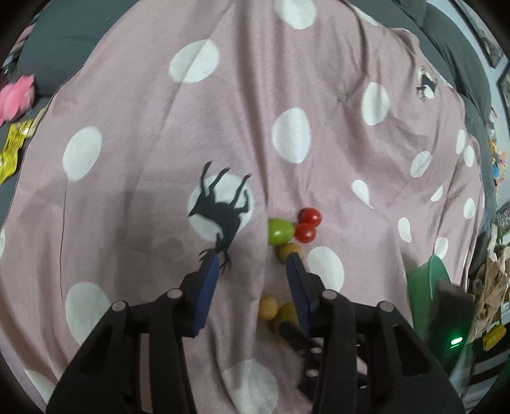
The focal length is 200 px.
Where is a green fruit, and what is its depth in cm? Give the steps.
Location: (280, 230)
Edges: (281, 219), (281, 244)
Span in pixels = 244 - 219 = 25 px
Real span ~ 3.0 cm
Depth = focal length * real span / span in pixels = 200 * 3.0 / 25 = 24.0 cm
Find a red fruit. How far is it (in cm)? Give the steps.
Location: (305, 233)
Edges: (304, 243), (306, 222)
Span in pixels = sqrt((306 - 304)**2 + (243 - 222)**2) = 21 px
Real span ~ 2.7 cm
Depth = focal length * real span / span in pixels = 200 * 2.7 / 21 = 25.7 cm
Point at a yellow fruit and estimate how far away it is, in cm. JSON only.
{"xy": [268, 305], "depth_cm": 17.6}
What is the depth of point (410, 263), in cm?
33.9
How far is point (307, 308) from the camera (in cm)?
7.3
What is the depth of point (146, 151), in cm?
19.6
